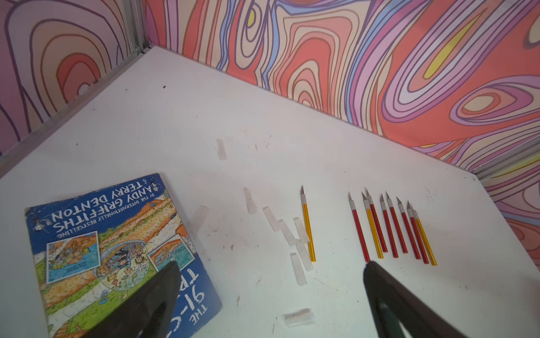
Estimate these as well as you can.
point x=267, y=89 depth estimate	58.1 centimetres
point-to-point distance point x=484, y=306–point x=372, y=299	51.0 centimetres
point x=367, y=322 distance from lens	28.5 centimetres
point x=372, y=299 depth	8.8 centimetres
